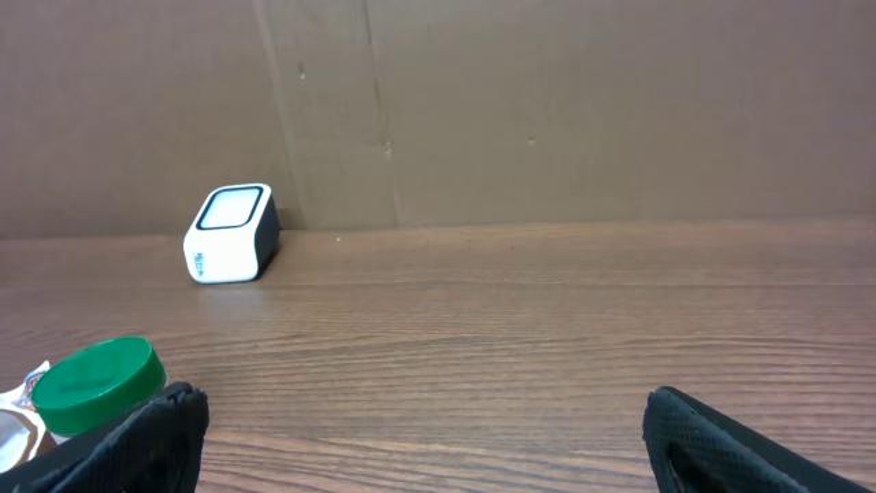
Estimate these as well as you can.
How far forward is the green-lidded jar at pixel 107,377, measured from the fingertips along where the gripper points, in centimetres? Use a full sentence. The approach depth from the fingertips to the green-lidded jar at pixel 107,377 is about 14.1 cm.
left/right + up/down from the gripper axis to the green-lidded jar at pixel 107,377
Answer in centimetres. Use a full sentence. The in-plane displacement from the gripper axis to the green-lidded jar at pixel 107,377 amounts to 20.4 cm to the left and 11.8 cm down.
